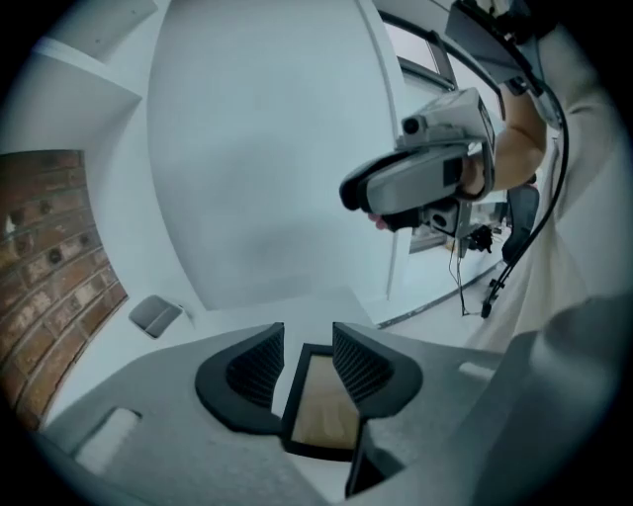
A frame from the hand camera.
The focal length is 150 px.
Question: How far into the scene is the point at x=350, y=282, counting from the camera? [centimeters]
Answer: 74.5 cm

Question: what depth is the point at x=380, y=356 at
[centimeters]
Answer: 6.1 cm

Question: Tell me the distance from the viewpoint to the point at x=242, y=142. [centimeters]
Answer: 42.5 cm

